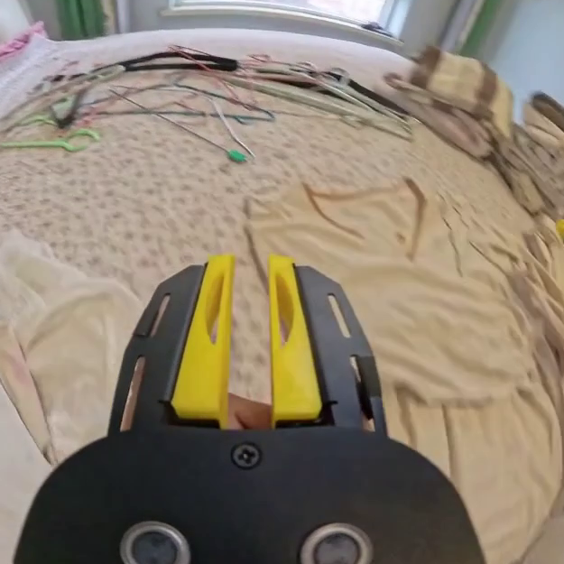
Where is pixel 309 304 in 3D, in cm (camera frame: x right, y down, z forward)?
(1.0, 0.8, 9.4)

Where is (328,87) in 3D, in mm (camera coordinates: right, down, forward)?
(127, -471, 506)

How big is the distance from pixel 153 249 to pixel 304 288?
0.772 ft

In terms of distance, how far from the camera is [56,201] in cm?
25.8

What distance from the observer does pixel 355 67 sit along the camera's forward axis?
2.102ft

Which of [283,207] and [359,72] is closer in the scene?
[283,207]

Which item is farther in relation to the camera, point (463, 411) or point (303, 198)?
point (303, 198)

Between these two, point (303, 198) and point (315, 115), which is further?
point (315, 115)

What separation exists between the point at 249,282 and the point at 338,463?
0.793 feet

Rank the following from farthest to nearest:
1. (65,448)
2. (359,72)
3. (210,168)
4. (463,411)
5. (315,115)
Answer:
(359,72) > (315,115) > (210,168) > (463,411) > (65,448)

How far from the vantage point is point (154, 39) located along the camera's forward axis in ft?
1.841

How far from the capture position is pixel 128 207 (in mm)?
287

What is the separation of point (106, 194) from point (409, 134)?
25.80 inches

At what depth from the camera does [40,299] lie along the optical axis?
0.556 feet

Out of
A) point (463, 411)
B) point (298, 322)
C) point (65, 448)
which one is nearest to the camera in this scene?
point (298, 322)

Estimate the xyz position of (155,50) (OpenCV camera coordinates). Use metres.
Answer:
(-0.362, -0.681, 0.493)

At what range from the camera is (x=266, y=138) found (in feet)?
1.335

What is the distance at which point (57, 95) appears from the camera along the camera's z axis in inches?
13.23

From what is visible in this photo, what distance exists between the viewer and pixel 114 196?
28.9 centimetres

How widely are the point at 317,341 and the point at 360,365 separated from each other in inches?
0.63

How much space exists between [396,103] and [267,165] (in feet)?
1.655

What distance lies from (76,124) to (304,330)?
57.5 centimetres

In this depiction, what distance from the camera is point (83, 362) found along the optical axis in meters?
0.161
